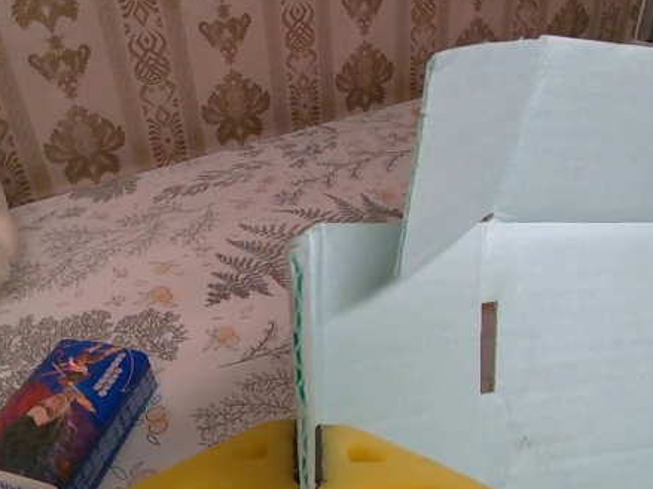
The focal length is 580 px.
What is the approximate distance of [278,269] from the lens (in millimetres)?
370

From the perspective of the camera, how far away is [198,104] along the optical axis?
1.729 ft

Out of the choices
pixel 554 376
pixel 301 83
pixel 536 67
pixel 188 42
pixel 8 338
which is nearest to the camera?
pixel 536 67

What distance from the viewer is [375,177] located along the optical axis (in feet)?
1.526

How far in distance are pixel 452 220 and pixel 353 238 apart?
20mm

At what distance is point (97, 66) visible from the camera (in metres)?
0.469

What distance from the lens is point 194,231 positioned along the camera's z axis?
414 mm

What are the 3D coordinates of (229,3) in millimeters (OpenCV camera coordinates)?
(-84, -209, 497)

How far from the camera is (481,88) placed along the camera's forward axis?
0.099 m

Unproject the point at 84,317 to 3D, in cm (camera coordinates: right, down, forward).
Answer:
(-14.5, 4.4, 34.0)

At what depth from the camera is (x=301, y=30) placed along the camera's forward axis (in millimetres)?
540

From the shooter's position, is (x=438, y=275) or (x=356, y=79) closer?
(x=438, y=275)

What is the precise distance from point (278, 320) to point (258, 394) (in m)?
0.055

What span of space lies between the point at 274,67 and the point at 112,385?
0.373 m

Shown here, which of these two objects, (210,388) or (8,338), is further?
(8,338)

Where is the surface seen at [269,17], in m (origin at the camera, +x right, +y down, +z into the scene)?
(-0.051, -0.206, 0.520)

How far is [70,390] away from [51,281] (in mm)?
139

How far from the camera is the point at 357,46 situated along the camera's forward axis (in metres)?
0.578

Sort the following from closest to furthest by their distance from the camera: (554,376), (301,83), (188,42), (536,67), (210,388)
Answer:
1. (536,67)
2. (554,376)
3. (210,388)
4. (188,42)
5. (301,83)

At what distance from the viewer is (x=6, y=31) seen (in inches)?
16.76

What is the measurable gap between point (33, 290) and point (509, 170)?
337mm

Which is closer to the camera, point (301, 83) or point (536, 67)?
point (536, 67)

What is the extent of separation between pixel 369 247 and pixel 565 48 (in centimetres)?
5.0
